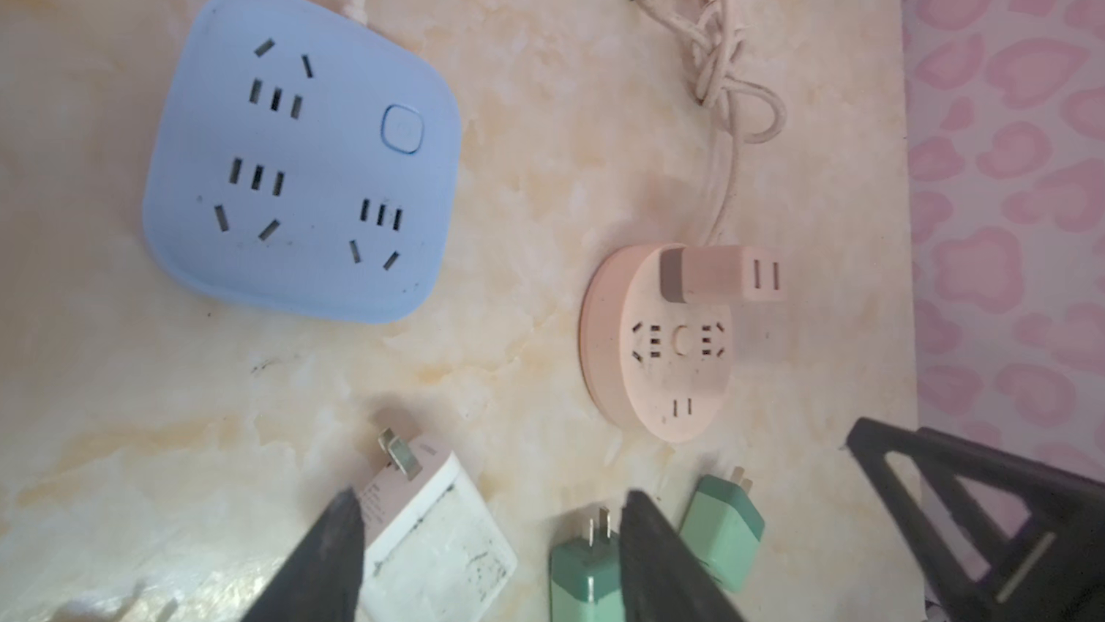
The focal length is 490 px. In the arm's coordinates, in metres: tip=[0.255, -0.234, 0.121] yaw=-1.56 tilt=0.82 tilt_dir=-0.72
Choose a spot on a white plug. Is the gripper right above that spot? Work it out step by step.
White plug: pixel (440, 558)
Spot straight below the gripper: (318, 409)
Gap right in the image ≈ 0.035 m
Gap up in the image ≈ -0.048 m
Image right, in the arm's axes = (cos(yaw), sin(yaw)) = (cos(-1.56), sin(-1.56)) = (0.011, -1.000)
Image up, in the arm's axes = (-sin(yaw), cos(yaw)) = (1.000, 0.011)
Move = gap right × image right + gap up × image up = 0.035 × (0.011, -1.000) + (-0.048) × (1.000, 0.011) = (-0.048, -0.036) m
New position = tip + move = (0.255, -0.234) + (-0.048, -0.036) = (0.207, -0.270) m
Length of the move = √((-0.048)² + (-0.036)²) = 0.060 m
Lined up (within 0.02 m)? 0.060 ≥ 0.02, so no
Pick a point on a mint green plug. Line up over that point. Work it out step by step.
Mint green plug: pixel (723, 524)
Spot straight below the gripper: (318, 409)
Gap right in the image ≈ 0.228 m
Gap up in the image ≈ -0.086 m
Image right, in the arm's axes = (cos(yaw), sin(yaw)) = (cos(-1.56), sin(-1.56)) = (0.011, -1.000)
Image up, in the arm's axes = (-sin(yaw), cos(yaw)) = (1.000, 0.011)
Move = gap right × image right + gap up × image up = 0.228 × (0.011, -1.000) + (-0.086) × (1.000, 0.011) = (-0.083, -0.229) m
New position = tip + move = (0.255, -0.234) + (-0.083, -0.229) = (0.172, -0.463) m
Length of the move = √((-0.083)² + (-0.229)²) = 0.244 m
Lined up before the move (within 0.02 m)? 0.244 ≥ 0.02, so no
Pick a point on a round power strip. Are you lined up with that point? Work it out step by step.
Round power strip: pixel (655, 357)
Spot straight below the gripper: (318, 409)
Gap right in the image ≈ 0.160 m
Gap up in the image ≈ 0.009 m
Image right, in the arm's axes = (cos(yaw), sin(yaw)) = (cos(-1.56), sin(-1.56)) = (0.011, -1.000)
Image up, in the arm's axes = (-sin(yaw), cos(yaw)) = (1.000, 0.011)
Move = gap right × image right + gap up × image up = 0.160 × (0.011, -1.000) + 0.009 × (1.000, 0.011) = (0.011, -0.160) m
New position = tip + move = (0.255, -0.234) + (0.011, -0.160) = (0.266, -0.394) m
Length of the move = √(0.011² + (-0.160)²) = 0.160 m
Lined up (within 0.02 m)? 0.160 ≥ 0.02, so no
